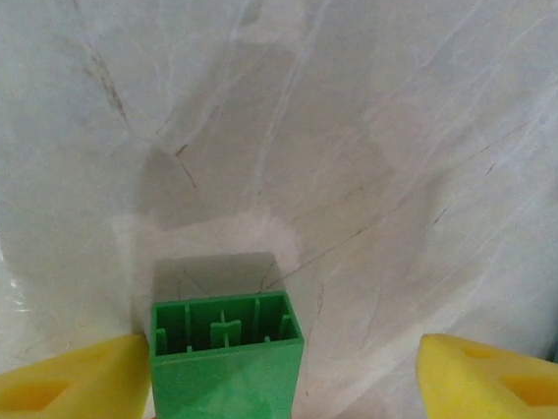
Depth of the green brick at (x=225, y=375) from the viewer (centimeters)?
approximately 8.0 centimeters
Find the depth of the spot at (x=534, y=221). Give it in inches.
approximately 4.0 inches
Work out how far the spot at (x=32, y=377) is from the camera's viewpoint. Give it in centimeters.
approximately 7.0 centimeters
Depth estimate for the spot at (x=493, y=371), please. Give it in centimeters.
approximately 7.0 centimeters
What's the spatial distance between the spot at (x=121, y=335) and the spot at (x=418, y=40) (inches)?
approximately 3.4 inches
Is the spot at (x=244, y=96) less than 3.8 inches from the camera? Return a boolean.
true
